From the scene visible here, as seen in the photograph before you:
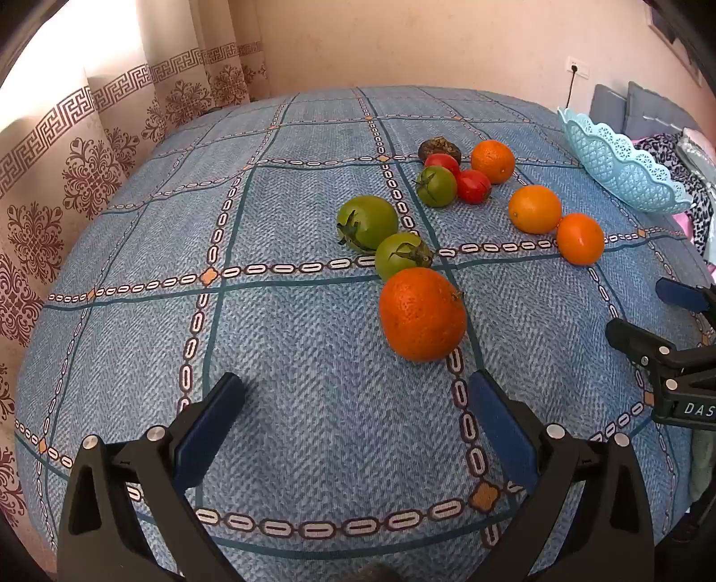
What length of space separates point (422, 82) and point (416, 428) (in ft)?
4.26

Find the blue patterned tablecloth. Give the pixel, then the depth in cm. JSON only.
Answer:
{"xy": [313, 403], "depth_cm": 10.6}

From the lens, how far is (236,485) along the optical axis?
8.3cm

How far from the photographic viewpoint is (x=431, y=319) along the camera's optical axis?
3.70 inches

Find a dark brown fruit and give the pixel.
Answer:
(440,149)

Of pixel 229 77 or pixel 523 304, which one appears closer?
pixel 523 304

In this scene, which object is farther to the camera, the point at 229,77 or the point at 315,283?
the point at 229,77

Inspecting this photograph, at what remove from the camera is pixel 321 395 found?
0.356ft

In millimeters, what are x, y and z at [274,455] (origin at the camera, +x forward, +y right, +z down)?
(92, -32, 63)

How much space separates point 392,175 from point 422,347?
0.530 feet

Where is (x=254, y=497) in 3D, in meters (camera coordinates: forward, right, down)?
(0.080, -0.039, 0.078)

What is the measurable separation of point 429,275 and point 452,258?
0.06 meters

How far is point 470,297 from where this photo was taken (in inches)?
5.29

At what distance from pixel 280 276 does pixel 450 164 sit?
0.15 metres

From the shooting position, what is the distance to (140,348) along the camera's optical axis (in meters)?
0.12

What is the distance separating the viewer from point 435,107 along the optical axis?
1.086 ft

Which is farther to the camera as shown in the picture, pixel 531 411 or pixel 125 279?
pixel 125 279

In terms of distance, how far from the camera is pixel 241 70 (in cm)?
56.6

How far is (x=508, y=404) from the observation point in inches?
2.93
